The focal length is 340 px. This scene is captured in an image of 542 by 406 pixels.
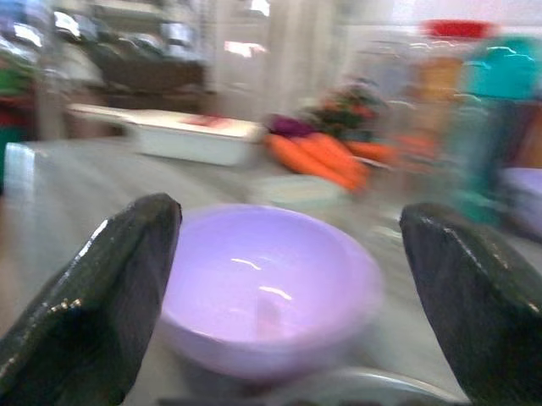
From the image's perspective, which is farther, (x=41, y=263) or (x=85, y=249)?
(x=41, y=263)

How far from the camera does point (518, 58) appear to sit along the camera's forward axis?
32.5cm

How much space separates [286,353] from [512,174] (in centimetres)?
39.8

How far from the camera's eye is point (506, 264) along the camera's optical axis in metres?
0.063

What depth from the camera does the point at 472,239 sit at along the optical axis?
0.229 ft

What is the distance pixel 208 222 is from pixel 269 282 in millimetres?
63

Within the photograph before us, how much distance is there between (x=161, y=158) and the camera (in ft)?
1.923

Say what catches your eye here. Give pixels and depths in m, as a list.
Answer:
- bowl (262, 296): 0.243 m

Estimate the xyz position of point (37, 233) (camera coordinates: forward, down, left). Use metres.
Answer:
(0.340, 0.034, 0.229)

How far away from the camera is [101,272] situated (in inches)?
2.38

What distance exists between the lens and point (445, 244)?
76 millimetres

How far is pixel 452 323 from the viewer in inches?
2.89

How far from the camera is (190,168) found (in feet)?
1.774

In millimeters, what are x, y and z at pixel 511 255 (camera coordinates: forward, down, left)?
(65, 11, -46)

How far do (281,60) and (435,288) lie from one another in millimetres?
981

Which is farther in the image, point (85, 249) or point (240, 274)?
point (240, 274)

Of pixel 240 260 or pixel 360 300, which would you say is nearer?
pixel 360 300

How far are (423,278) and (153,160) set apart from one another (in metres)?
0.547
